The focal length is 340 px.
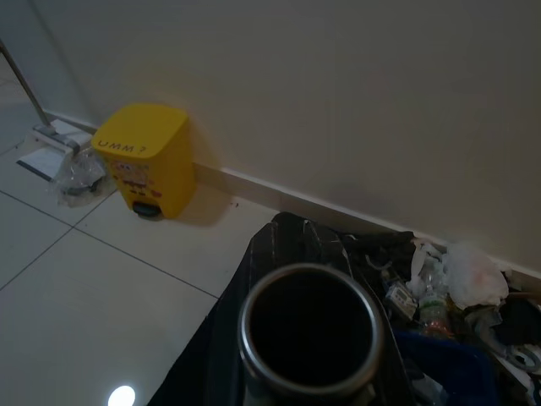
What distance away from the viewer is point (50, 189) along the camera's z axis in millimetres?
1101

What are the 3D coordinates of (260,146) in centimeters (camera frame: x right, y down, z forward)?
(-2.8, -15.2, 87.7)

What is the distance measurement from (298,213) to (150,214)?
431 mm

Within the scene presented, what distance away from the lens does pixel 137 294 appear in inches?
33.27

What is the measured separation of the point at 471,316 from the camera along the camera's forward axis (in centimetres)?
70.7

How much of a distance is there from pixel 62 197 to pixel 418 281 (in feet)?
3.496

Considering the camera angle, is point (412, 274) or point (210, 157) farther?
point (210, 157)

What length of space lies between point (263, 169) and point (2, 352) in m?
0.753

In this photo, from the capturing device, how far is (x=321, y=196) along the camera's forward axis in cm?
88.9

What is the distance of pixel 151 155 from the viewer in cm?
82.7

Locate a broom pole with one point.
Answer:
(24, 86)

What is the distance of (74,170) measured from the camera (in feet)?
3.483

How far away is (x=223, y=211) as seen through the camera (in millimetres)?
1010

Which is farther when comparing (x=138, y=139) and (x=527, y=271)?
(x=138, y=139)

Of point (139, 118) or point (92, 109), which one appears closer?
point (139, 118)

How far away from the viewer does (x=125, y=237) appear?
3.162ft

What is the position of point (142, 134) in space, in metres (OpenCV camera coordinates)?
(-0.338, -0.187, 0.881)

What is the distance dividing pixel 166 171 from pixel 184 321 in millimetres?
382
